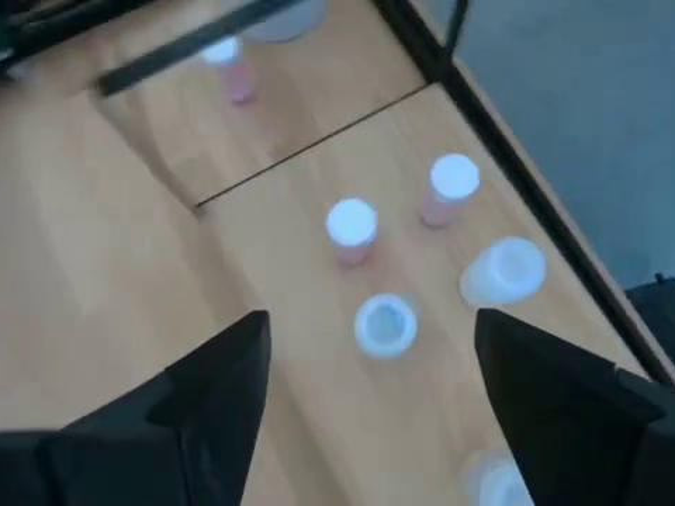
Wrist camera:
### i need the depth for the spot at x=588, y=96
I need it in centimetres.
134.3

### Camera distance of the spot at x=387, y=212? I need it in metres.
0.312

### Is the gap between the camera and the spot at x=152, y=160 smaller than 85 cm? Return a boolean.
True

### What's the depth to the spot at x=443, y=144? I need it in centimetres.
32.1

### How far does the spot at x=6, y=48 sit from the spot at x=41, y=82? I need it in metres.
0.035

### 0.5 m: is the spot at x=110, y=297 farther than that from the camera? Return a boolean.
False

